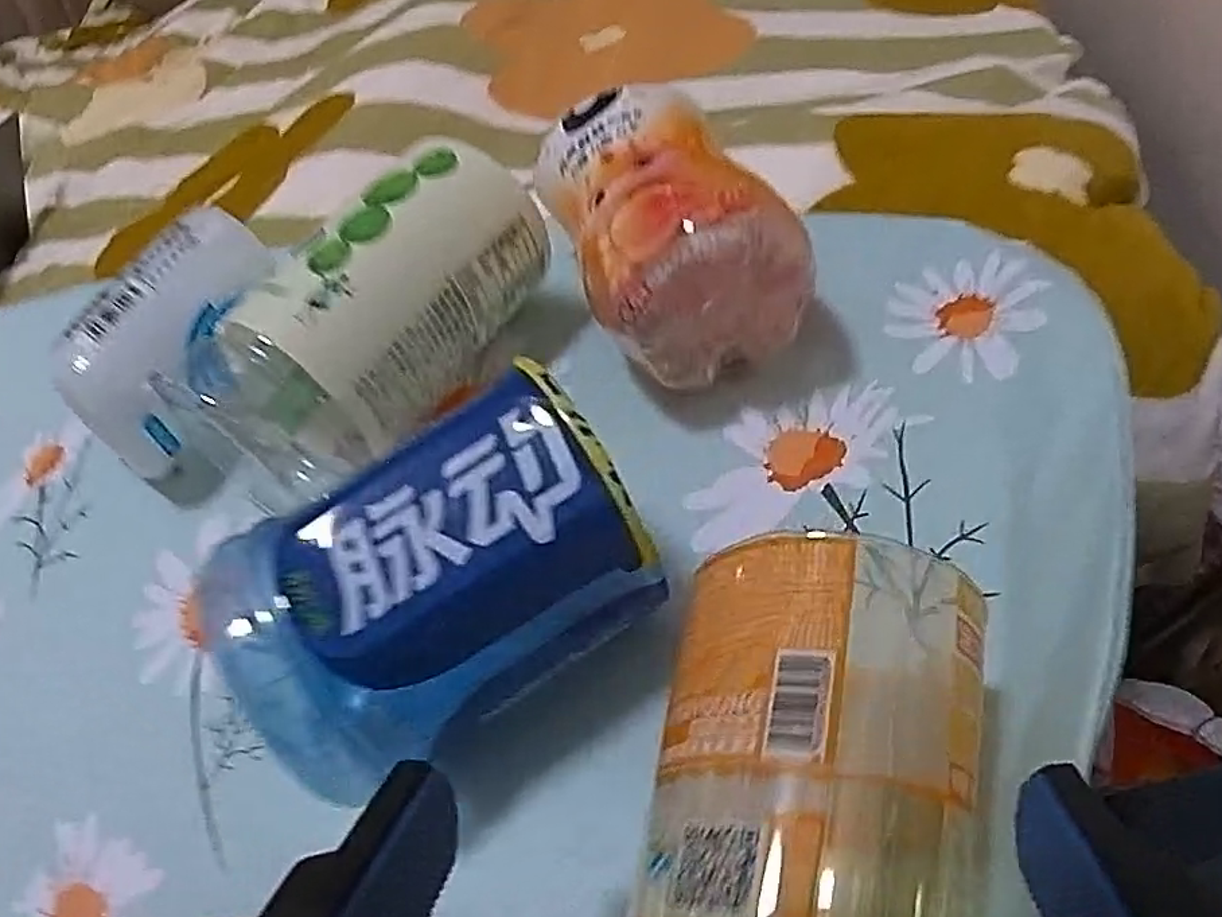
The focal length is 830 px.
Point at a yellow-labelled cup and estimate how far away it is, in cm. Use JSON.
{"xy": [824, 758], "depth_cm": 12.2}
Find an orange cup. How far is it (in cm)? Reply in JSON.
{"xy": [676, 247], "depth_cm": 18.7}
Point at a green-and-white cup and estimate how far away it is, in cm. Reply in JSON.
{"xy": [393, 287], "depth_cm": 18.9}
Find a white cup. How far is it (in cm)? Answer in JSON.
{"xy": [151, 341], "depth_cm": 19.4}
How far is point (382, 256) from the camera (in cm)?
18.8
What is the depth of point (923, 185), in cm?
37.9
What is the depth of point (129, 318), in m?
0.190
